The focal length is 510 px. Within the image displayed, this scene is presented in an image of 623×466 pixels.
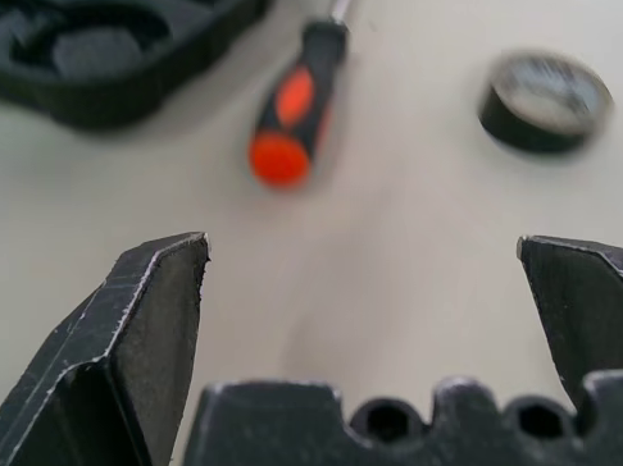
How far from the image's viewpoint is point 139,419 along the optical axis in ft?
0.210

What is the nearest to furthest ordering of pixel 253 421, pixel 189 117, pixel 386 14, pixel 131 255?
pixel 253 421
pixel 131 255
pixel 189 117
pixel 386 14

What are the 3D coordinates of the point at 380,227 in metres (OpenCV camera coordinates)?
(0.025, -0.002, 0.181)

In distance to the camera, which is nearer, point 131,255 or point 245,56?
point 131,255

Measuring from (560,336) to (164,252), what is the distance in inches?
2.73

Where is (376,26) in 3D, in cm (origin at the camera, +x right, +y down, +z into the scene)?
(3.3, -10.6, 25.9)

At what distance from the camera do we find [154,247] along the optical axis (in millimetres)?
84

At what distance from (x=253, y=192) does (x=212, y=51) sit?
0.078m

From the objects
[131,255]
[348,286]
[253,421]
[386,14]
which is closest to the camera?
[253,421]

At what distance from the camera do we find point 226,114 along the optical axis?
21.3 centimetres

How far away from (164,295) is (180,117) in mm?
149

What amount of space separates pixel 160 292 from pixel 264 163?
118 millimetres

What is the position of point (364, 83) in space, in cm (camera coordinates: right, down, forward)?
(2.4, -6.8, 23.1)

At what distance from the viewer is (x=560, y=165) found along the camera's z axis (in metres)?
0.207

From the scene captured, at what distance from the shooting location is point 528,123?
20.6 cm

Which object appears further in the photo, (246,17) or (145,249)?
(246,17)

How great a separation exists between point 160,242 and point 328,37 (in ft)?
0.556

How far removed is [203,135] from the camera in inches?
8.07

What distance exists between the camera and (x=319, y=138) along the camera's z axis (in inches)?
8.17

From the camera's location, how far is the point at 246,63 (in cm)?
23.5

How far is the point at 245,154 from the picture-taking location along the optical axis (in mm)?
199

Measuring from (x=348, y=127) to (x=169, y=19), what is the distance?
8.6 centimetres

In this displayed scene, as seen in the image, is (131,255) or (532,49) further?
(532,49)
